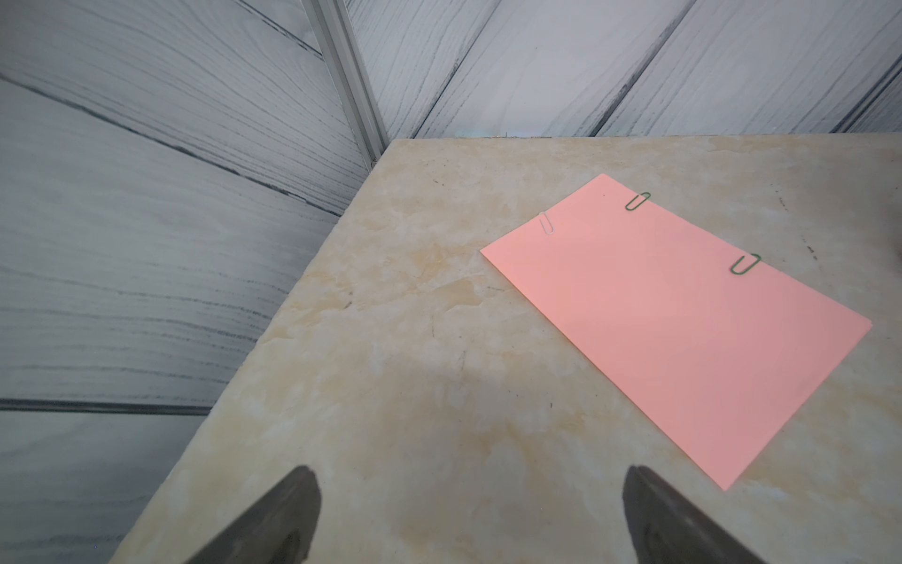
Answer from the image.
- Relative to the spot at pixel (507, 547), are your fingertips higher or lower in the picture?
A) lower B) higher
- B)
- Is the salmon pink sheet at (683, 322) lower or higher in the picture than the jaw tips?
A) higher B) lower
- A)
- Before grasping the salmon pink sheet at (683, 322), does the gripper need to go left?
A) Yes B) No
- B)
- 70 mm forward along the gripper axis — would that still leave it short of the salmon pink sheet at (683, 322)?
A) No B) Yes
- B)
